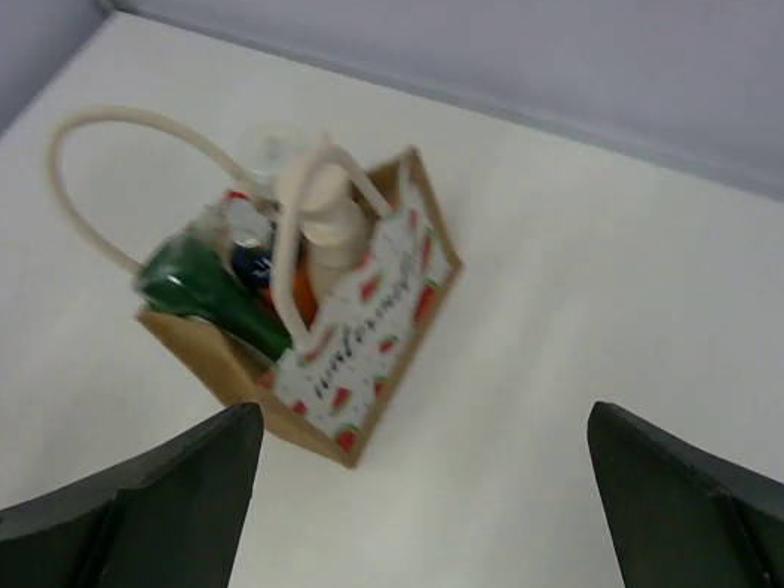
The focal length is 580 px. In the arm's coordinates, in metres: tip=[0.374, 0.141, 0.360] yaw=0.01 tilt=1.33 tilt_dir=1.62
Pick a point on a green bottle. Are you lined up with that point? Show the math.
Green bottle: pixel (183, 281)
Where the gripper would land if lowered vertically: (489, 557)
Error right in the picture ~ -0.185 m
Error up in the picture ~ 0.158 m
Picture right, in the arm's axes = (cos(yaw), sin(yaw)) = (cos(0.01), sin(0.01)) = (1.000, 0.010)
Picture up, in the arm's axes = (-sin(yaw), cos(yaw)) = (-0.010, 1.000)
Move = error right * picture right + error up * picture up = -0.185 * (1.000, 0.010) + 0.158 * (-0.010, 1.000) = (-0.187, 0.156) m
Target = tip + move = (0.374, 0.141) + (-0.187, 0.156) = (0.187, 0.297) m
Length of the move = sqrt((-0.187)**2 + 0.156**2) = 0.244 m
Lined up (within 0.02 m)? 0.244 >= 0.02, so no
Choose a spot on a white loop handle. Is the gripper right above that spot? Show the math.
White loop handle: pixel (331, 155)
Where the gripper would land if lowered vertically: (489, 557)
Error right in the picture ~ -0.078 m
Error up in the picture ~ 0.220 m
Picture right, in the arm's axes = (cos(yaw), sin(yaw)) = (cos(0.01), sin(0.01)) = (1.000, 0.010)
Picture up, in the arm's axes = (-sin(yaw), cos(yaw)) = (-0.010, 1.000)
Move = error right * picture right + error up * picture up = -0.078 * (1.000, 0.010) + 0.220 * (-0.010, 1.000) = (-0.080, 0.219) m
Target = tip + move = (0.374, 0.141) + (-0.080, 0.219) = (0.294, 0.360) m
Length of the move = sqrt((-0.080)**2 + 0.219**2) = 0.233 m
Lined up (within 0.02 m)? 0.233 >= 0.02, so no
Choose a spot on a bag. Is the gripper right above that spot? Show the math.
Bag: pixel (322, 397)
Where the gripper would land if lowered vertically: (489, 557)
Error right in the picture ~ -0.118 m
Error up in the picture ~ 0.111 m
Picture right, in the arm's axes = (cos(yaw), sin(yaw)) = (cos(0.01), sin(0.01)) = (1.000, 0.010)
Picture up, in the arm's axes = (-sin(yaw), cos(yaw)) = (-0.010, 1.000)
Move = error right * picture right + error up * picture up = -0.118 * (1.000, 0.010) + 0.111 * (-0.010, 1.000) = (-0.119, 0.110) m
Target = tip + move = (0.374, 0.141) + (-0.119, 0.110) = (0.255, 0.251) m
Length of the move = sqrt((-0.119)**2 + 0.110**2) = 0.162 m
Lined up (within 0.02 m)? 0.162 >= 0.02, so no
